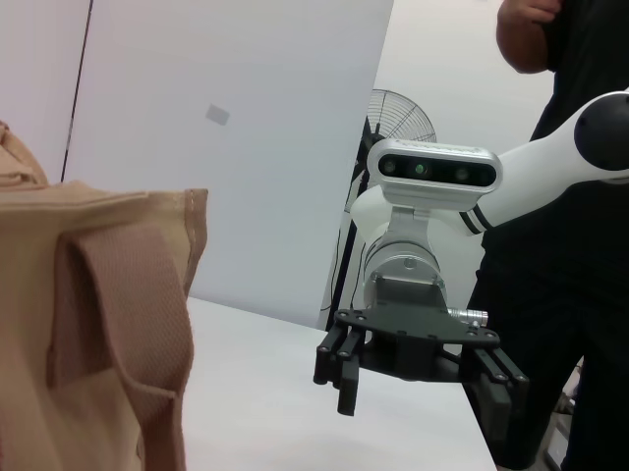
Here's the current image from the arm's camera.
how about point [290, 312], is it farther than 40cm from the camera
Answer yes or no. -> Yes.
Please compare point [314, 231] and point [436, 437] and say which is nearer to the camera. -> Point [436, 437].
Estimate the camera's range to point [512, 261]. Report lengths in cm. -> 110.1cm.
